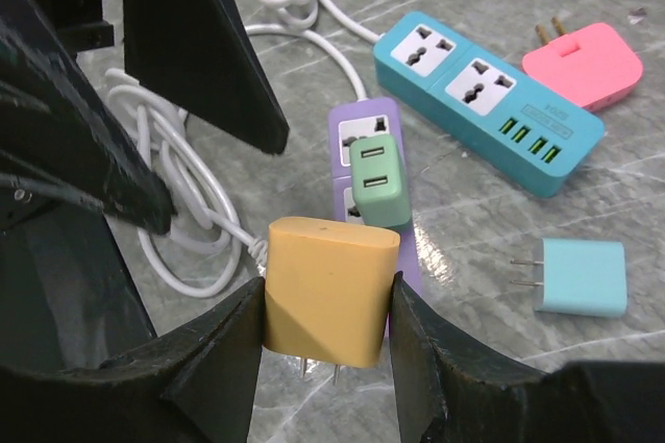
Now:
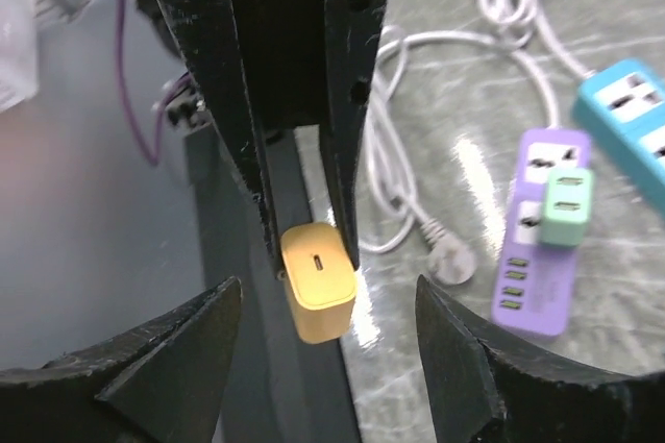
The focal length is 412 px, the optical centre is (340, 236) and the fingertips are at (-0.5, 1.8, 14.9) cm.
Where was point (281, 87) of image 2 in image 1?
out of view
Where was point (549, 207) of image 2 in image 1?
[359, 187]
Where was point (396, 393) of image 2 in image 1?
out of view
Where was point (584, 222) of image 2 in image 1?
[399, 194]
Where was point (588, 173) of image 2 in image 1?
[390, 139]
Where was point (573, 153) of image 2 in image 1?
[384, 123]
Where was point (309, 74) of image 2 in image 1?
out of view
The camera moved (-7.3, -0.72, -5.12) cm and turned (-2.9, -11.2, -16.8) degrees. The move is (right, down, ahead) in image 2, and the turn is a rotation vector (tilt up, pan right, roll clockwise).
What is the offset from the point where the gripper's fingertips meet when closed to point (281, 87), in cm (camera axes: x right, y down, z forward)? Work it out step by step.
Match in image 1: out of view, so can't triangulate
Estimated depth ≈ 18.0 cm
Right of the camera = (x − centre x) × depth ÷ focal length = (281 − 340) × 18.0 ÷ 412 = -2.6 cm
Down from the camera = (y − centre y) × depth ÷ focal length = (87 − 236) × 18.0 ÷ 412 = -6.5 cm
Offset = (right, down, depth) − fingertips = (-2.6, -6.5, 18.0) − (-0.5, 1.8, 14.9) = (-2.1, -8.3, 3.1) cm
Is that point where the fingertips would close? no
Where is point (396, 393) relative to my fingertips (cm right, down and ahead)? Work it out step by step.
Match in image 1: out of view, so can't triangulate
Estimated depth ≈ 32.0 cm
Right of the camera = (x − centre x) × depth ÷ focal length = (396 − 340) × 32.0 ÷ 412 = 4.3 cm
Down from the camera = (y − centre y) × depth ÷ focal length = (393 − 236) × 32.0 ÷ 412 = 12.2 cm
Offset = (right, down, depth) − fingertips = (4.3, 12.2, 32.0) − (-0.5, 1.8, 14.9) = (4.8, 10.4, 17.1) cm
Is that point where the fingertips would close? no
